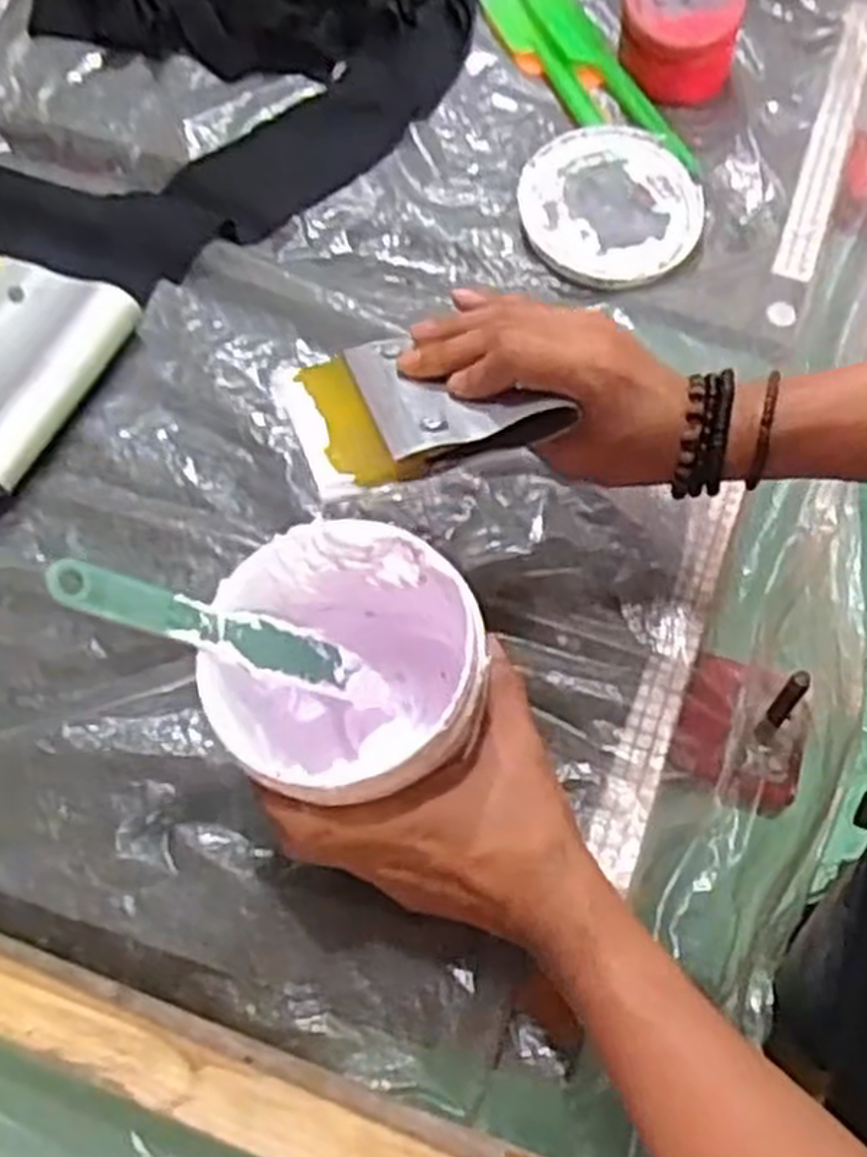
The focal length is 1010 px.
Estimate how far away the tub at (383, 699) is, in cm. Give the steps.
Edges: (194, 661), (488, 661)
Real size ≈ 14.5 cm
Apparent size = 488 - 194 = 294 px
Depth = focal length * real size / apparent size = 1010 * 14.5 / 294 = 49.8 cm
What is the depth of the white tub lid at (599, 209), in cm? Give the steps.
Edges: (517, 209), (706, 209)
Real size ≈ 13.6 cm
Apparent size = 706 - 517 = 189 px
Depth = focal length * real size / apparent size = 1010 * 13.6 / 189 = 72.7 cm
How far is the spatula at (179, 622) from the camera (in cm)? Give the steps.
Edges: (45, 575), (351, 671)
Real size ≈ 14.4 cm
Apparent size = sqrt((351 - 45)^2 + (671 - 575)^2) = 321 px
Depth = focal length * real size / apparent size = 1010 * 14.4 / 321 = 45.3 cm
